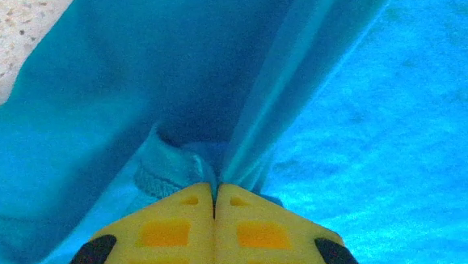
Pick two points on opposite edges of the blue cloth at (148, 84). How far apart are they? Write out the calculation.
Actual size ~ 11.9 cm
Opposite edges: (63, 13), (265, 180)
Size in the image = sqrt((265 - 63)**2 + (180 - 13)**2) = 262 px
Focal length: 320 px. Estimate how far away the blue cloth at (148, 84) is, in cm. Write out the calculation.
Distance = focal length * actual size / size in the image = 320 * 11.9 / 262 = 14.5 cm
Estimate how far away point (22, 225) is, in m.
0.149
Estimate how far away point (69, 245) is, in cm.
14.7
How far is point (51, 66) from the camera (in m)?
0.136
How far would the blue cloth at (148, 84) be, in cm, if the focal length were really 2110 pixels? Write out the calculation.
Distance = focal length * actual size / size in the image = 2110 * 11.9 / 262 = 95.8 cm
